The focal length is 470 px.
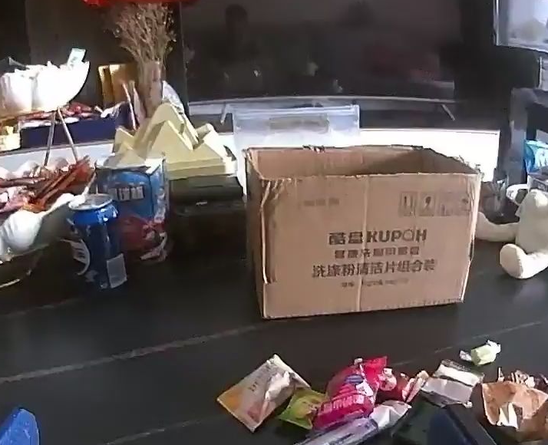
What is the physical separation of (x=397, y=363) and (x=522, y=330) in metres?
0.163

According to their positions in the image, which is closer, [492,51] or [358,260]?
[358,260]

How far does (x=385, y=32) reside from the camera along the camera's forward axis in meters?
1.803

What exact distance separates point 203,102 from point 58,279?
1.395 m

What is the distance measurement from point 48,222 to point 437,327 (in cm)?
45.9

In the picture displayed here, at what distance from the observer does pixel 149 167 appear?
569 millimetres

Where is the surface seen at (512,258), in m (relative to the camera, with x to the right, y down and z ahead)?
(0.311, 0.039, 0.557)

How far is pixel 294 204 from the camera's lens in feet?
1.416

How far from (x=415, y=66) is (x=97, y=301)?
5.735 feet

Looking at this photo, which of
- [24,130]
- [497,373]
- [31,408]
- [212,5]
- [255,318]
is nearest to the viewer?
[31,408]

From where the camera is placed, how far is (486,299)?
20.50 inches

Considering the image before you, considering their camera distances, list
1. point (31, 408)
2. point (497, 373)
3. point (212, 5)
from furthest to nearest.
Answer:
point (212, 5) → point (497, 373) → point (31, 408)

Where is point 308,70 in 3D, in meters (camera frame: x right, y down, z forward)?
(0.145, -0.619, 1.845)

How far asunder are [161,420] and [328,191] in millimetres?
249

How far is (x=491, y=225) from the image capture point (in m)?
0.668

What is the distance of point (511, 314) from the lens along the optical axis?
48.9cm

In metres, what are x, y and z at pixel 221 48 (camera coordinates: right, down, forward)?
(-0.196, -0.692, 1.774)

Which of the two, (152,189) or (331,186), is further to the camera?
(152,189)

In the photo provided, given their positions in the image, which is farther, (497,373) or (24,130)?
(24,130)

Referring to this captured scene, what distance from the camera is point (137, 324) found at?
0.479 metres

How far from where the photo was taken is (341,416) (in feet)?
1.077

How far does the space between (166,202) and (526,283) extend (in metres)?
0.487

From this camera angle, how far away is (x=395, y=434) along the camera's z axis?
328mm
